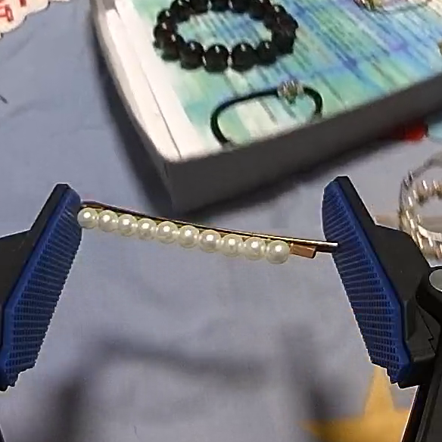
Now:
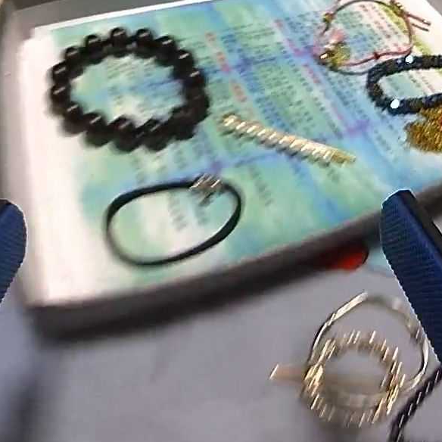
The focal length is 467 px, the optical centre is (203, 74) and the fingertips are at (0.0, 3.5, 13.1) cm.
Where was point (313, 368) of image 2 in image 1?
[405, 212]
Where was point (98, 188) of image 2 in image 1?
[201, 101]
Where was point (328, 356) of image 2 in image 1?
[415, 203]
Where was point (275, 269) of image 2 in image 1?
[358, 141]
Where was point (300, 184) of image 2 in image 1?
[364, 86]
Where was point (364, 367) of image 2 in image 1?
out of view
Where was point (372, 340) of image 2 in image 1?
out of view
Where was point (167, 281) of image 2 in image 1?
[274, 141]
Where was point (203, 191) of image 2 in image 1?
[288, 96]
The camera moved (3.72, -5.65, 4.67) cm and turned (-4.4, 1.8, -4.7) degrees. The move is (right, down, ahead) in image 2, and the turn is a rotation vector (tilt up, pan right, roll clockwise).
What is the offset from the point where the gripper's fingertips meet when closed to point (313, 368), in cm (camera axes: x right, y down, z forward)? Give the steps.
Same point in image 1: (405, 212)
Lens distortion: too large to triangulate
Estimated depth ≈ 14.5 cm
Right of the camera ≈ 4.1 cm
Down from the camera ≈ 10.9 cm
Offset = (right, down, depth) - fingertips = (4.1, 10.9, 14.5) - (0.0, 3.5, 13.1) = (4.1, 7.4, 1.4) cm
Between the fingers? no
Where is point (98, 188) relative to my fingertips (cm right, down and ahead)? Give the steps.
Same point in image 1: (201, 101)
Lens distortion: small
With the camera's turn undone = (201, 101) rotated by (4.4, -1.8, 4.7) degrees = (186, 64)
Parallax in y = 64 - 188 = -124 px
Pixels from centre = 64 - 74 = -10 px
Depth = (focal length · move down - pixels from centre · move ahead) / parallax = (467 · (-5.65) - (-10) · 4.67) / (-124) = (-2638.55 - (-46.7)) / (-124) = -2591.85 / (-124) = 20.9 cm
Right of the camera ≈ -4.9 cm
Down from the camera ≈ 5.3 cm
Offset = (right, down, depth) - fingertips = (-4.9, 5.3, 20.9) - (0.0, 3.5, 13.1) = (-4.9, 1.8, 7.8) cm
Between the fingers? no
